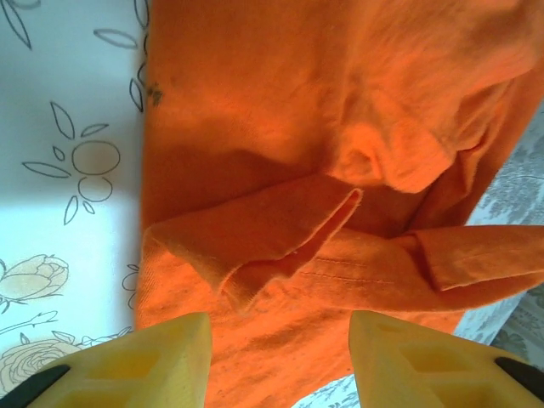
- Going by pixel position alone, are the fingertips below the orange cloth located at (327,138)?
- Yes.
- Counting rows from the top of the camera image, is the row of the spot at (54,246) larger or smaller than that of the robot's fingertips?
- Smaller.
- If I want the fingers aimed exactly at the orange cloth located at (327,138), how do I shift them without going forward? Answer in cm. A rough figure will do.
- Right by 2 centimeters / up by 4 centimeters.
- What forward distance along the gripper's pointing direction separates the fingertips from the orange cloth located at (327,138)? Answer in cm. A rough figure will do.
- 6 centimeters.
